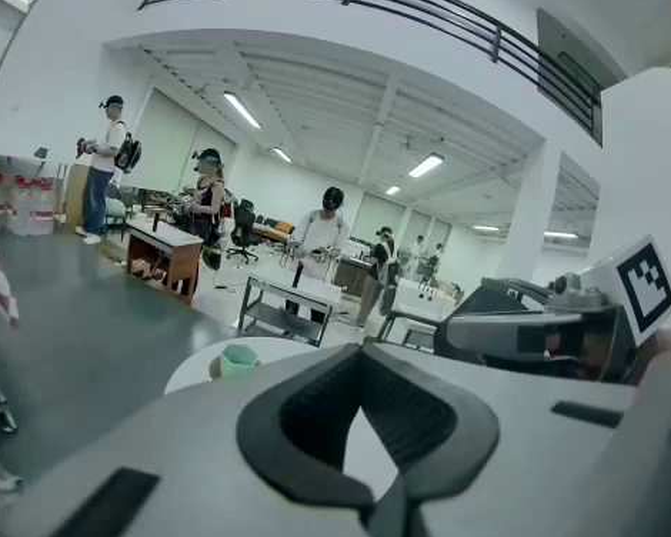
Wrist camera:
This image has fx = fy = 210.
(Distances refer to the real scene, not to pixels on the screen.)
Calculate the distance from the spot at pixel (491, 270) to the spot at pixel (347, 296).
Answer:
About 3.81 m.
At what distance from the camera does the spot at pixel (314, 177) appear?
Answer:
Estimated at 4.94 m.
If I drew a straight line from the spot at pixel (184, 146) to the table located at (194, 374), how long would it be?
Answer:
Around 5.29 m, point to point.
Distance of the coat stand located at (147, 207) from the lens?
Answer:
This photo doesn't show any coat stand.
